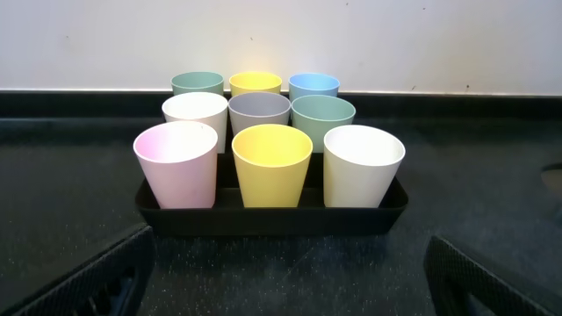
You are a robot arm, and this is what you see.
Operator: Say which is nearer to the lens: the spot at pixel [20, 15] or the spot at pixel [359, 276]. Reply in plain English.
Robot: Between the spot at pixel [20, 15] and the spot at pixel [359, 276], the one closer to the camera is the spot at pixel [359, 276].
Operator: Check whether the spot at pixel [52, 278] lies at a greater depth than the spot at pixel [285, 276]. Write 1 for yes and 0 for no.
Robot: 0
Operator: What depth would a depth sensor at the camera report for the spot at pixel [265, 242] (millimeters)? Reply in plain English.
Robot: The range from the camera to the spot at pixel [265, 242] is 291 mm.
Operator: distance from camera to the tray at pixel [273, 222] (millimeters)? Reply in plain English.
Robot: Along the camera's viewing axis, the tray at pixel [273, 222] is 287 mm out.
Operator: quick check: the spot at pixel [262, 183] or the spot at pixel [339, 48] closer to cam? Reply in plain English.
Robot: Measured from the camera, the closer of the spot at pixel [262, 183] and the spot at pixel [339, 48] is the spot at pixel [262, 183].
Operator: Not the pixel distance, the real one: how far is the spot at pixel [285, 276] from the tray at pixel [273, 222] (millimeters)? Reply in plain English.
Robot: The tray at pixel [273, 222] lies at a distance from the spot at pixel [285, 276] of about 53 mm.
